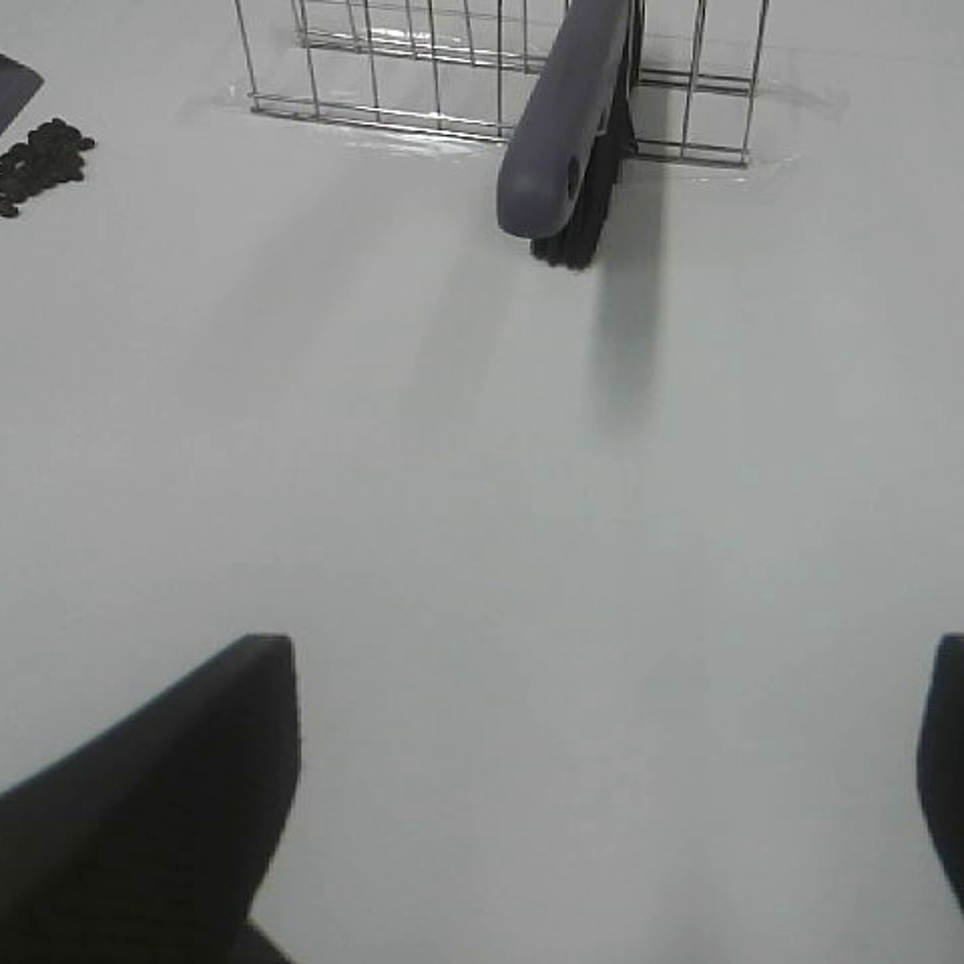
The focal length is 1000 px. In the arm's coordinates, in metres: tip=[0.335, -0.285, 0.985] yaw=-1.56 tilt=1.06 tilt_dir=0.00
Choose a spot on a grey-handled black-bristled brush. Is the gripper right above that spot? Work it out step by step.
Grey-handled black-bristled brush: at (573, 121)
Spot straight below the gripper: below the picture
Offset right in the picture ≈ -0.008 m
Offset up in the picture ≈ 0.282 m
Picture right, in the arm's axes = (cos(yaw), sin(yaw)) = (cos(-1.56), sin(-1.56)) = (0.011, -1.000)
Picture up, in the arm's axes = (-sin(yaw), cos(yaw)) = (1.000, 0.011)
Move = offset right × picture right + offset up × picture up = -0.008 × (0.011, -1.000) + 0.282 × (1.000, 0.011) = (0.282, 0.011) m
Target = tip + move = (0.335, -0.285) + (0.282, 0.011) = (0.617, -0.274) m
Distance to move = √(0.282² + 0.011²) = 0.282 m
Lined up (within 0.02 m)? 0.282 ≥ 0.02, so no
